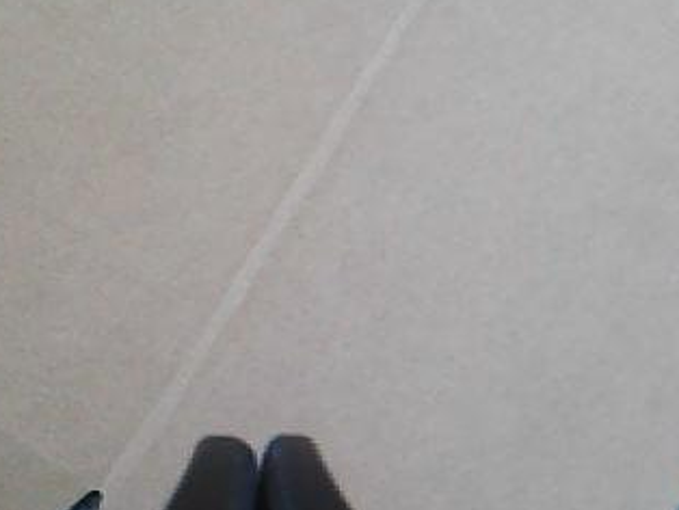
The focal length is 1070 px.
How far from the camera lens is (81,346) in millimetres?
218

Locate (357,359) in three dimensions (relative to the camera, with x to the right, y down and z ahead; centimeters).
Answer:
(0.4, 2.2, 22.3)

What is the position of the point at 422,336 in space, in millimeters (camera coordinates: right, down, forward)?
(17, 17, 226)

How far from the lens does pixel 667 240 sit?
23.7 centimetres

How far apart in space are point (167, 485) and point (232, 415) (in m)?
0.02

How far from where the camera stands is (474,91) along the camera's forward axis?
0.24 meters

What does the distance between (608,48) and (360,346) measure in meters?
0.09

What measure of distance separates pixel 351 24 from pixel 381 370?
79mm

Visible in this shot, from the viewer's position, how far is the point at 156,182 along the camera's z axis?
0.23 metres

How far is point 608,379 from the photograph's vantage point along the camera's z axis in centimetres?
22.8

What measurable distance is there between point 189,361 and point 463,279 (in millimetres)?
61

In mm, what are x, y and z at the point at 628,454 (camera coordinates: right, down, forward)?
(58, 40, 224)

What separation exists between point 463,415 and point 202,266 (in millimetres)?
62

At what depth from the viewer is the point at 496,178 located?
0.777ft

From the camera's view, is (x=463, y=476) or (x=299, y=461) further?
(x=463, y=476)

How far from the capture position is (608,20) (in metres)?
0.25

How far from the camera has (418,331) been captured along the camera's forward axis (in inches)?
8.90

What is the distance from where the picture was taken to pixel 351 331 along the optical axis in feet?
0.74

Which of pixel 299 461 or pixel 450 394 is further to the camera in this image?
pixel 450 394

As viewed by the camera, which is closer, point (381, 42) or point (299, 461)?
point (299, 461)

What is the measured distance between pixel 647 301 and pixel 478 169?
0.04 meters
